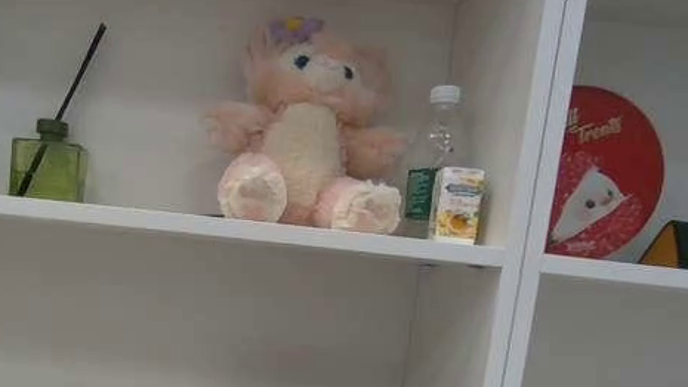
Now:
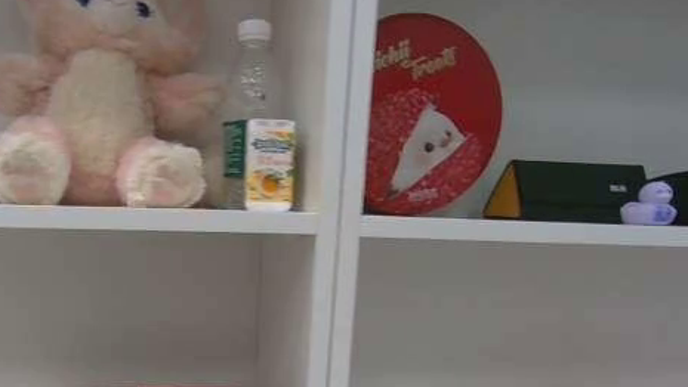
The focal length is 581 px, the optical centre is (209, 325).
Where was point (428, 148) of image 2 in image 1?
[589, 205]
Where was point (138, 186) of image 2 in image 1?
[345, 216]
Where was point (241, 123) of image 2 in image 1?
[429, 171]
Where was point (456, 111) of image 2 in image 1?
[618, 173]
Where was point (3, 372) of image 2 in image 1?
[177, 374]
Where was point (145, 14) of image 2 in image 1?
[349, 77]
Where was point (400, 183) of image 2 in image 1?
[560, 234]
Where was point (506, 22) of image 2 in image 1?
[668, 97]
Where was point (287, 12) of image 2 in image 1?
[471, 81]
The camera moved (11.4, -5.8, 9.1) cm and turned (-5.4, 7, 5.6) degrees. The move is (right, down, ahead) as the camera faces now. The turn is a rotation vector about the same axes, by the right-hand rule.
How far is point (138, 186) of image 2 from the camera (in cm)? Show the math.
In image 1: (345, 216)
Lens distortion: small
Corrected for the turn = (345, 216) rotated by (5.4, -7, -5.6) degrees = (260, 151)
Disparity in x = 260 - 138 = 122 px
Pixels from centre = 260 - 209 = 51 px
Depth = (focal length * move right - pixels from centre * move ahead) / disparity = (581 * 11.4 - 51 * 9.1) / 122 = (6623.4 - 464.1) / 122 = 6159.3 / 122 = 50.5 cm
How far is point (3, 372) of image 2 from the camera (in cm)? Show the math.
In image 1: (177, 374)
Lens distortion: small
Corrected for the turn = (177, 374) rotated by (5.4, -7, -5.6) degrees = (108, 326)
Disparity in x = 108 - 3 = 105 px
Pixels from centre = 108 - 209 = -101 px
Depth = (focal length * move right - pixels from centre * move ahead) / disparity = (581 * 11.4 - (-101) * 9.1) / 105 = (6623.4 - (-919.1)) / 105 = 7542.5 / 105 = 71.8 cm
